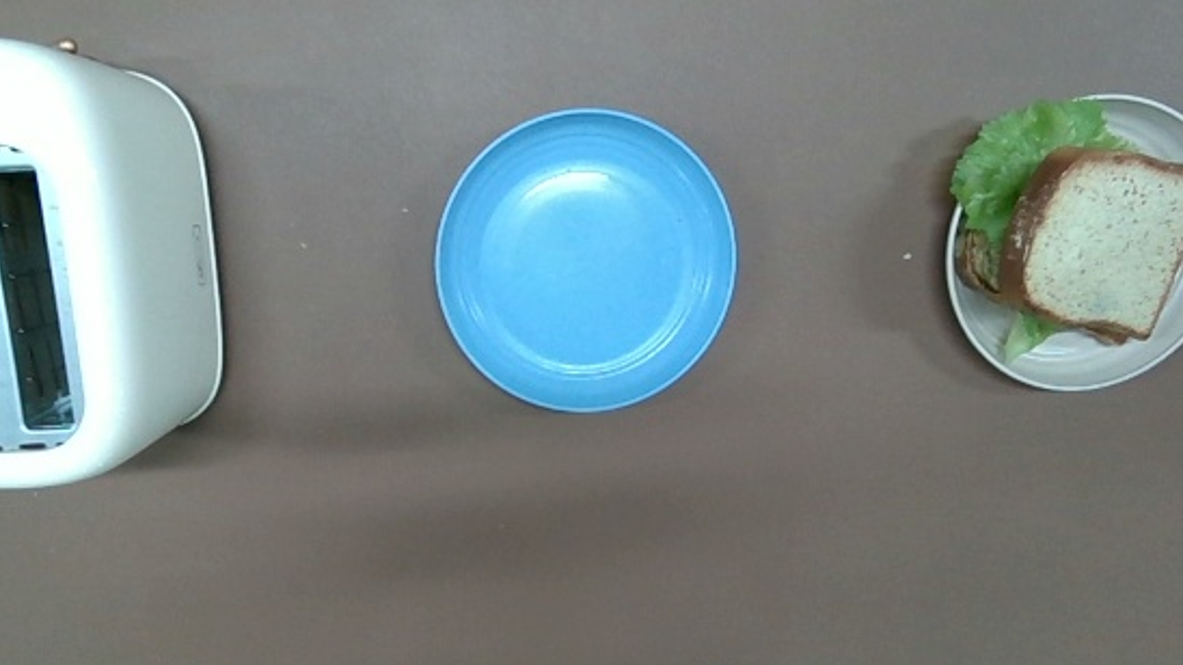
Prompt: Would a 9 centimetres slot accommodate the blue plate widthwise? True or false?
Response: false

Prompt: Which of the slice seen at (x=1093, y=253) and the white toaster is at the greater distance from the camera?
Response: the slice

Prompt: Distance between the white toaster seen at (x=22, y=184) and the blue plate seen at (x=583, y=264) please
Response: 33.3 centimetres

